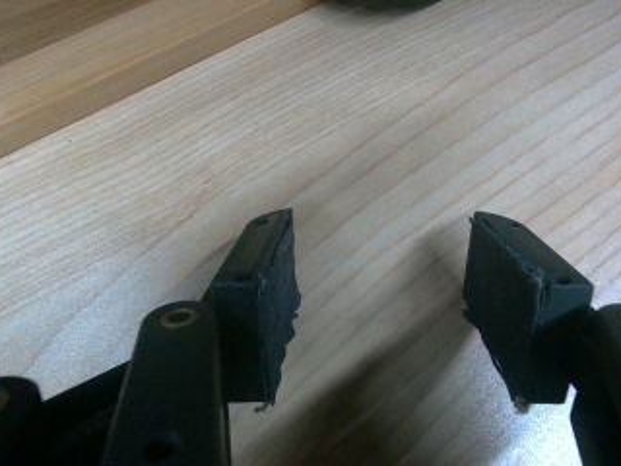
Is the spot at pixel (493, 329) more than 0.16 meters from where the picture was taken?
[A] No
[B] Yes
[A] No
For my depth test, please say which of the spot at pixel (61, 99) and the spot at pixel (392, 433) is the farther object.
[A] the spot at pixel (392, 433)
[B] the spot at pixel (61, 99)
[B] the spot at pixel (61, 99)
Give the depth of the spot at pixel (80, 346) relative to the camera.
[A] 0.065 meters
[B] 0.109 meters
[B] 0.109 meters
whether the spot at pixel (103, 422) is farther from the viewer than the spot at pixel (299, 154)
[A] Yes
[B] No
[B] No
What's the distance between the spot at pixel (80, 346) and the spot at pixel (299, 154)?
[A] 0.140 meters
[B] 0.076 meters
[B] 0.076 meters
